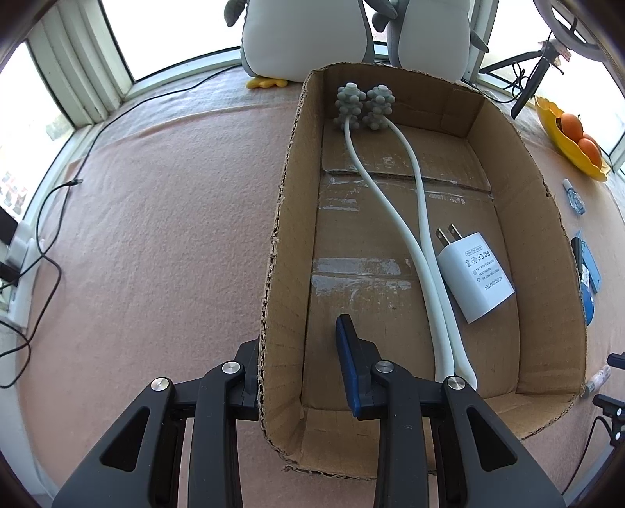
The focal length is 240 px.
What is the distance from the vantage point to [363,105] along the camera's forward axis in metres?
0.17

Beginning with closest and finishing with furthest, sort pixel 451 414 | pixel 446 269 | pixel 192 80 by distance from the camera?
pixel 451 414
pixel 446 269
pixel 192 80

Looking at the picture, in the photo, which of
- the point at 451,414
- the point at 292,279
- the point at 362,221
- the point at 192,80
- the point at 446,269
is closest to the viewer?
the point at 451,414

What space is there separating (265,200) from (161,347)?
12.9cm

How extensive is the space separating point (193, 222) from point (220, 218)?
0.078 ft

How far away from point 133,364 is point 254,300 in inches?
4.16

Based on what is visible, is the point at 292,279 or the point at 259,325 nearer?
the point at 292,279

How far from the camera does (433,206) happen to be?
0.524ft

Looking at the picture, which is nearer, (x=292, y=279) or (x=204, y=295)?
(x=292, y=279)

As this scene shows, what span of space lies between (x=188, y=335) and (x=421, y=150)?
23.5 cm

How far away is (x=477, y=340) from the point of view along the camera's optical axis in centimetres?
12.1

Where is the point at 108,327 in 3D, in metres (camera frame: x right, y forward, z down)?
(-0.159, 0.138, 0.053)

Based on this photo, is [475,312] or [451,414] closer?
[451,414]

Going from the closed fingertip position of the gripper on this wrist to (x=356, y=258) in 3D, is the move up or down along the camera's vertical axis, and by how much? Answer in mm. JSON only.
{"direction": "up", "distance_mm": 36}

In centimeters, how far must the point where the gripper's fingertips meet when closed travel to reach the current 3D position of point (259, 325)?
3.0

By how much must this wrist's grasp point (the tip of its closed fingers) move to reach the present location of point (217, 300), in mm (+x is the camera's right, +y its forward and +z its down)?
(-57, 14, -10)

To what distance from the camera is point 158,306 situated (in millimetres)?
144

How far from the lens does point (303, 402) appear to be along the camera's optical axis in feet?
0.38

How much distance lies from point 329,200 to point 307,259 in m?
0.05

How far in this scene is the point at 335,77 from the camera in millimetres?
164

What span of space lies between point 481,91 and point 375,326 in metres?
0.46

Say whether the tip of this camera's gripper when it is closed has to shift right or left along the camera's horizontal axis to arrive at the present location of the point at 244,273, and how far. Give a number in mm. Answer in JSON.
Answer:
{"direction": "left", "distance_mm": 41}

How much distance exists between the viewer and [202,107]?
244 millimetres

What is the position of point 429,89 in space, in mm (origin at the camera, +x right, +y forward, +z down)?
(110, 159, -156)

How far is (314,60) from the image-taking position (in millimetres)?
218

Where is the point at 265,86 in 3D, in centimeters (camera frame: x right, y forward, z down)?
(-5.7, 25.0, -22.5)

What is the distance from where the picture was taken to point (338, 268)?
14.5 cm
